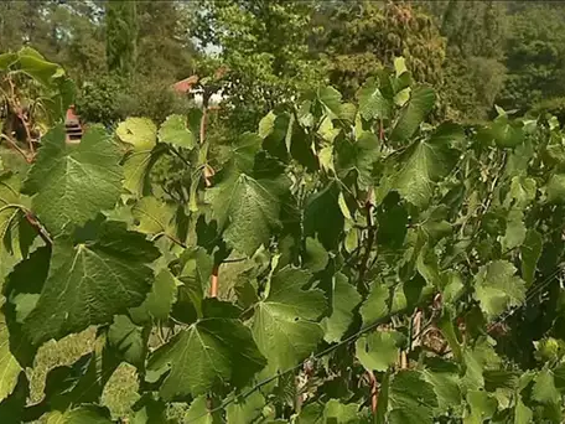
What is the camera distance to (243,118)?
50.8 ft

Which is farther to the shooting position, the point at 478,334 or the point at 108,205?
the point at 478,334

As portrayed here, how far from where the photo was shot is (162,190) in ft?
5.03

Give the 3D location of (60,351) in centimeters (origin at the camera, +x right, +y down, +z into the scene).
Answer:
(-140, 88, 500)

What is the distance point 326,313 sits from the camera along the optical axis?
3.74 feet

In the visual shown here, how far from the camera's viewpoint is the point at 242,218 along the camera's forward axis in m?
0.99

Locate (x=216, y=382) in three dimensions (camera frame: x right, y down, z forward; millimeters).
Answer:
(-77, 198, 919)

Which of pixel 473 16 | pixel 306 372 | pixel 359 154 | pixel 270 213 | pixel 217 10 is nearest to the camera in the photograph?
pixel 270 213

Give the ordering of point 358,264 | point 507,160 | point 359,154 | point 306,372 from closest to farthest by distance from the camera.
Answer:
point 359,154 < point 358,264 < point 306,372 < point 507,160

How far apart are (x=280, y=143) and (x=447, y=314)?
0.56 m

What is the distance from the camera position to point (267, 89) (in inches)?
619

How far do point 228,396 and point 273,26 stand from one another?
15.7 metres

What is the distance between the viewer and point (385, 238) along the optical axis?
4.35 ft

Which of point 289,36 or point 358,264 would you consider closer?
point 358,264

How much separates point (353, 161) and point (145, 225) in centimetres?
34

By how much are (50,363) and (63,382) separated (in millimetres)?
3871

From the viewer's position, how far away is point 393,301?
138cm

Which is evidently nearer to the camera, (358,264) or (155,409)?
(155,409)

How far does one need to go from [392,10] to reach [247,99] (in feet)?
44.6

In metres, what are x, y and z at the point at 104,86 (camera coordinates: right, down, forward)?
(-5.71, -4.04, 25.45)

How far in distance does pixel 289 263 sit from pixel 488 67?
47.7 metres

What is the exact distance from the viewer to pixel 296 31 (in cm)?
1667

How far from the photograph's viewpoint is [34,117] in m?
1.03
